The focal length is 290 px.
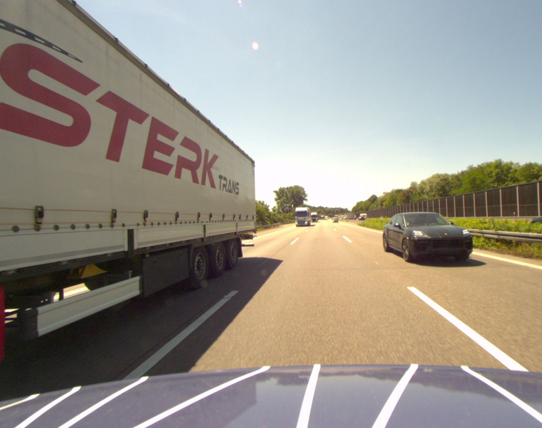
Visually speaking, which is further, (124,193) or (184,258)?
(184,258)

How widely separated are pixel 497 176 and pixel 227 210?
228ft

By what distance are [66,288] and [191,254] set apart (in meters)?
2.52

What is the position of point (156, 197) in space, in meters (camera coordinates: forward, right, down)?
(5.19, -1.85, -0.27)

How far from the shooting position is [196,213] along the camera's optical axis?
21.8 ft

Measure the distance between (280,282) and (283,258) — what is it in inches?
181

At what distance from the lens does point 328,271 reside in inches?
340

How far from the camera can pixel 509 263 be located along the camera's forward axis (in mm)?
8537

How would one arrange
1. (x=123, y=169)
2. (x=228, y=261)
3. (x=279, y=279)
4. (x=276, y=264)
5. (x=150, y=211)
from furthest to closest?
(x=276, y=264) > (x=228, y=261) > (x=279, y=279) > (x=150, y=211) > (x=123, y=169)

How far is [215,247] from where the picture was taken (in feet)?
25.4

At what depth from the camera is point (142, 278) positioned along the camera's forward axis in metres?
4.92

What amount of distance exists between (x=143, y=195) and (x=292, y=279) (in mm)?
4425

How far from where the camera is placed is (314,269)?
9172 mm

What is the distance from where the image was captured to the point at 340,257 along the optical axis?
40.6 feet

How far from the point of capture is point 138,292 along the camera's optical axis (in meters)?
4.73

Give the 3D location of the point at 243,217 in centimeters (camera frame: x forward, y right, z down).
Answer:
(1049, -89, 13)

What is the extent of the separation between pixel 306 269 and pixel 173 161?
5.42m

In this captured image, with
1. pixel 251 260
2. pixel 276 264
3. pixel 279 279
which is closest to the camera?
pixel 279 279

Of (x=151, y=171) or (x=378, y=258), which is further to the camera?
(x=378, y=258)

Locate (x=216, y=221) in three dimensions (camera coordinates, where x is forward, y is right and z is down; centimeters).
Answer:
(783, -137, 20)

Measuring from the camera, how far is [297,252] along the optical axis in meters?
14.0

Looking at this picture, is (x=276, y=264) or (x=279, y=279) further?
(x=276, y=264)

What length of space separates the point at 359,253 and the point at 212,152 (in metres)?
8.55
